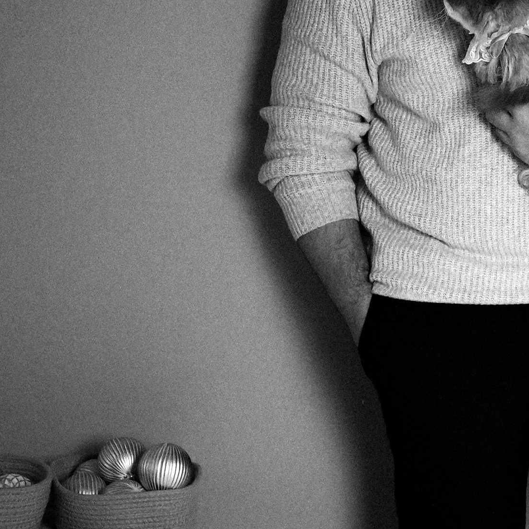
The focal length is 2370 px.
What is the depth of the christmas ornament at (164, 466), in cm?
346.0
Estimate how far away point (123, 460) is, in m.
3.46
